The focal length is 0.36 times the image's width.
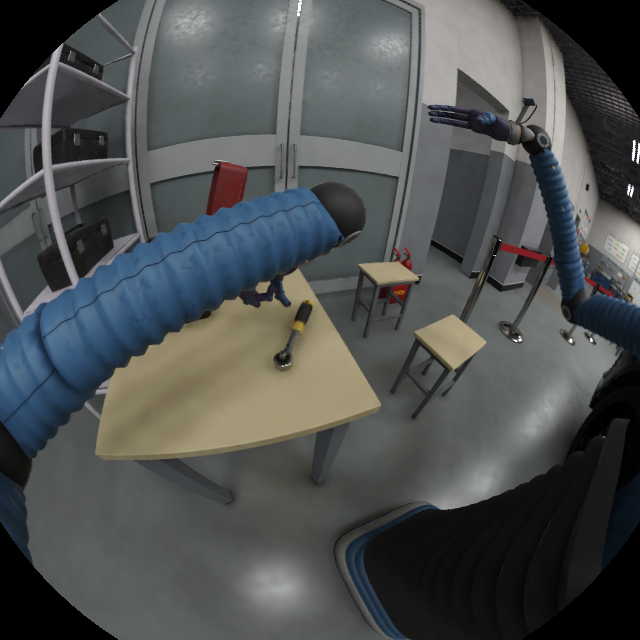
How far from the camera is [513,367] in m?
1.341

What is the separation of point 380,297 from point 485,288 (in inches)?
66.51

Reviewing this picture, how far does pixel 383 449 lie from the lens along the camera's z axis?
0.926 m

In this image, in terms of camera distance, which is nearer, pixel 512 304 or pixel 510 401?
pixel 510 401

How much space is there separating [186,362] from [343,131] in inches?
62.90

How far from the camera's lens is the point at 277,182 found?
1.245 m

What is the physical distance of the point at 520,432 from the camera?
0.907 meters

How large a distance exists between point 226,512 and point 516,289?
408.1cm

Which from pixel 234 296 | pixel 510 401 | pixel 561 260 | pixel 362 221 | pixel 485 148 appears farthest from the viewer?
pixel 485 148

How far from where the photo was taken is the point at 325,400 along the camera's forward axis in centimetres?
34.5

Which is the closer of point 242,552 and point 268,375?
point 268,375

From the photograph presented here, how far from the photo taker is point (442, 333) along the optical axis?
3.007ft

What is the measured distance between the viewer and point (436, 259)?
9.593 ft

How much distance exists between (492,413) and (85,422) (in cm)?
249.9

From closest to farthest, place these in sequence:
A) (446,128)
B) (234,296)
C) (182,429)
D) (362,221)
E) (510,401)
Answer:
1. (234,296)
2. (362,221)
3. (182,429)
4. (510,401)
5. (446,128)

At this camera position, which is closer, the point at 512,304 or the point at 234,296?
the point at 234,296

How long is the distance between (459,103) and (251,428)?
4.362 m

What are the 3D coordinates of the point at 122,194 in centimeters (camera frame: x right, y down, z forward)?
(-123.8, -78.7, 88.8)

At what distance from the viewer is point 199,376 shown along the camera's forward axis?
14.01 inches

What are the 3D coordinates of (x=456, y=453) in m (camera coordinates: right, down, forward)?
(0.697, 0.682, 0.878)

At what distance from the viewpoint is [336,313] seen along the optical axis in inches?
68.17

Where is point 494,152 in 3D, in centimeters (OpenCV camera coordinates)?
(204.7, -196.5, 158.5)

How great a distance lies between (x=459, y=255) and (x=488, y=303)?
1.205m
